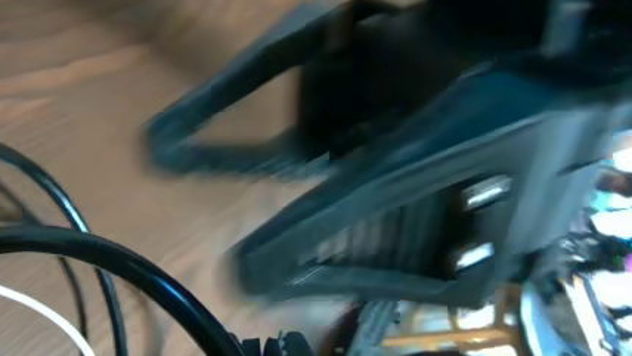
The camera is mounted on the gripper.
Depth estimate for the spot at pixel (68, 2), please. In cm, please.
37.7
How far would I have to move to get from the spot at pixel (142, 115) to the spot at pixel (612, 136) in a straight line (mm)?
371
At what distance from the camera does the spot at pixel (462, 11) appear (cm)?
14.9
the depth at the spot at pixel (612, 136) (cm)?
12.5
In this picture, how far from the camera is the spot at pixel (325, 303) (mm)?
589
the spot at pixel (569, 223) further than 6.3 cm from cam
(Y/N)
Y.
